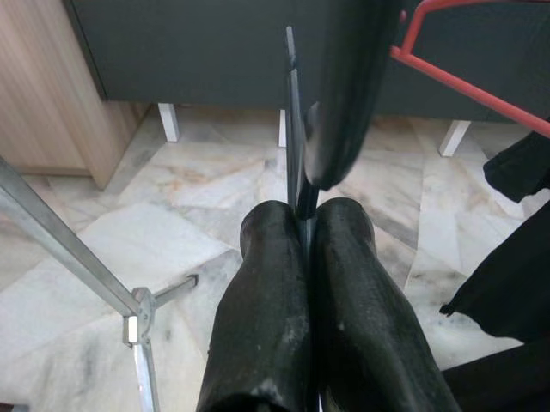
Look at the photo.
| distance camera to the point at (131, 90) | 93.5cm. |
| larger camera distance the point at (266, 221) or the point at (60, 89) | The point at (60, 89). |
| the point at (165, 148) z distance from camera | 115.6cm. |
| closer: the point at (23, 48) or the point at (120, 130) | The point at (23, 48). |
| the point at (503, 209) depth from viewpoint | 102.5cm. |
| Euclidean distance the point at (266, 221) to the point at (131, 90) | 98.6cm. |
